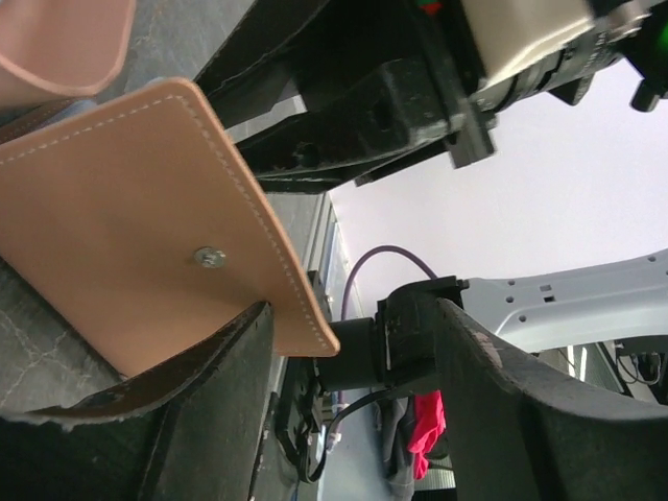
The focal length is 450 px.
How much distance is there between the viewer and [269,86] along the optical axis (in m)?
0.17

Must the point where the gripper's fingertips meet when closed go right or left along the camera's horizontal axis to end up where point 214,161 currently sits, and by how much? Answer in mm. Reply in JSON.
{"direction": "left", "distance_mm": 35}

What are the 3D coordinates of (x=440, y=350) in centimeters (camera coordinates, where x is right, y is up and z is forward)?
(3.1, -2.9, 12.9)

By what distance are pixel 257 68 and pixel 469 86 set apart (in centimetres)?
6.8

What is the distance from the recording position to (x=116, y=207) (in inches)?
4.82

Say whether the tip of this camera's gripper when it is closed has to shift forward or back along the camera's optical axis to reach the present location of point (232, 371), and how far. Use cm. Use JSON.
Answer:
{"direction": "back", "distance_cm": 5.1}

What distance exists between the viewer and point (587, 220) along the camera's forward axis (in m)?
0.66

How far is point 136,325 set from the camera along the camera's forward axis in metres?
0.15

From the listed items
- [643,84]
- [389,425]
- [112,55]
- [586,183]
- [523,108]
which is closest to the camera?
[112,55]

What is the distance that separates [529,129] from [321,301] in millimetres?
369

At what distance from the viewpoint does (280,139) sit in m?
0.15

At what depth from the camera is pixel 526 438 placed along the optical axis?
0.210 feet

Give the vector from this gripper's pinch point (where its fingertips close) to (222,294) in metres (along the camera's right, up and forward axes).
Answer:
(-0.040, 0.005, -0.005)

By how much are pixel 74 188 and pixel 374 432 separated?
2.126 feet

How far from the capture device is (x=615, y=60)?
18.9cm

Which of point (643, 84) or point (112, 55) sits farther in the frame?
point (643, 84)

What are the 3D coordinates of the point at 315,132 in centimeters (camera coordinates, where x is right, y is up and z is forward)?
(-0.5, 3.6, 13.9)

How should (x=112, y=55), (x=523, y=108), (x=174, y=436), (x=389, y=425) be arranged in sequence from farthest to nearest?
1. (x=389, y=425)
2. (x=523, y=108)
3. (x=112, y=55)
4. (x=174, y=436)

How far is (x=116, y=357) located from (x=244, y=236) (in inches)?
3.11

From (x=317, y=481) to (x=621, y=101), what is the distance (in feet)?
1.90

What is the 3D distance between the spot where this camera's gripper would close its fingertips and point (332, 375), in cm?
25.6

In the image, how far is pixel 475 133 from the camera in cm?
12.6

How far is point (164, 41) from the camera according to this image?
0.26 metres

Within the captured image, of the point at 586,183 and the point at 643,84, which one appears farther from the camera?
the point at 586,183

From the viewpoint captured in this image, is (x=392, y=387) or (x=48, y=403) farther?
(x=392, y=387)

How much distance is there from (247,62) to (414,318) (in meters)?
0.27

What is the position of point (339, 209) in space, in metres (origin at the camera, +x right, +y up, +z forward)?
(0.010, 0.063, 0.693)
